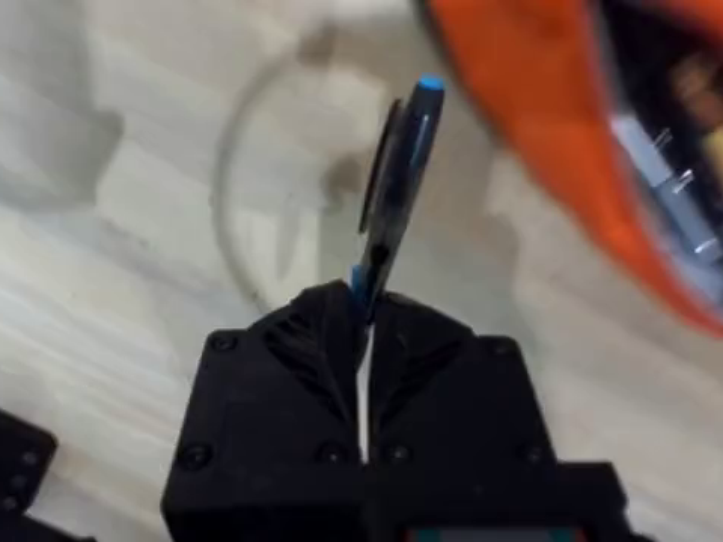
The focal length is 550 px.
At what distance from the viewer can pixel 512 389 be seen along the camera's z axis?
0.129 m

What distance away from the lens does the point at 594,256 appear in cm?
30.3

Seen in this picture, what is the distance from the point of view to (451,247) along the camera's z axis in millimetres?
304

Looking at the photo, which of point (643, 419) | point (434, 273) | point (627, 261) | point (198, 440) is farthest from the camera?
point (643, 419)

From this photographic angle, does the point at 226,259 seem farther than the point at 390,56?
Yes

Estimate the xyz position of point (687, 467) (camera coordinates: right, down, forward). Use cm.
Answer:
(20.4, 12.3, 34.7)

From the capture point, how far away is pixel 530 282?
12.18 inches

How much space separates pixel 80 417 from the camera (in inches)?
13.83

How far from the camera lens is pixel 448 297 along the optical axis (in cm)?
31.5

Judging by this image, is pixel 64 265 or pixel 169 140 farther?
pixel 64 265

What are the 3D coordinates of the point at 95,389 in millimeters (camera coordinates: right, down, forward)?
(-166, 74, 343)

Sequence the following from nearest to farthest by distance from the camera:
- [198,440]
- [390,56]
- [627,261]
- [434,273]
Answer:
1. [198,440]
2. [627,261]
3. [390,56]
4. [434,273]

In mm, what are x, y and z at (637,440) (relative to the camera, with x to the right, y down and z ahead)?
(171, 105, 342)

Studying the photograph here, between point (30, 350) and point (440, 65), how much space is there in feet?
0.955

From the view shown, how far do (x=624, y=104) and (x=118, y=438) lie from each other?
34.5 centimetres

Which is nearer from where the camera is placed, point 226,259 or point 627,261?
point 627,261

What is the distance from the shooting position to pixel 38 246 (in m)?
0.312

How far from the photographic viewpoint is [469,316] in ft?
1.044

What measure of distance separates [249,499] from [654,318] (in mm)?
285

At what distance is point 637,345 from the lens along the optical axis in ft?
1.051

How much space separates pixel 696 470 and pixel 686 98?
23.9cm

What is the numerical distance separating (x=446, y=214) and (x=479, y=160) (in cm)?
3.3

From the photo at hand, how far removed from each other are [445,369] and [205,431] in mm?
57
